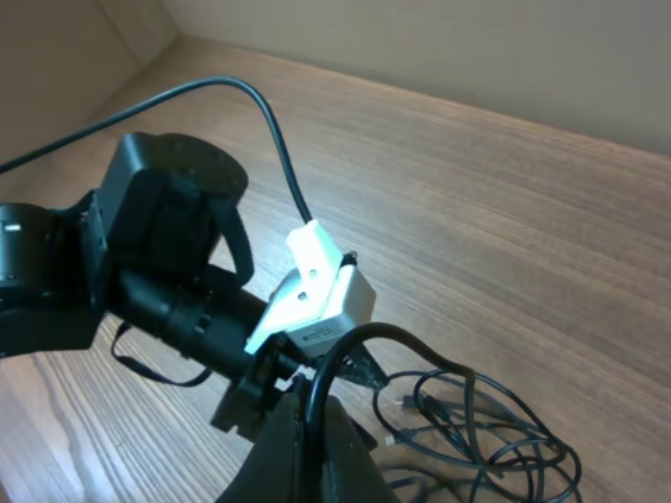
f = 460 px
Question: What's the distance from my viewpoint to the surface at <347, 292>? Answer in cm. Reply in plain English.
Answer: The surface at <347, 292> sits about 23.2 centimeters away.

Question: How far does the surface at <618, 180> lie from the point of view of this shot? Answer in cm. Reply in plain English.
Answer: It's about 48.7 centimeters away.

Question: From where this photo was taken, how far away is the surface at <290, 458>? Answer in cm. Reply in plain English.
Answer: It's about 6.5 centimeters away.

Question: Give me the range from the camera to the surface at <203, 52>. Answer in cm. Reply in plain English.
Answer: I'd estimate 87.1 centimeters.

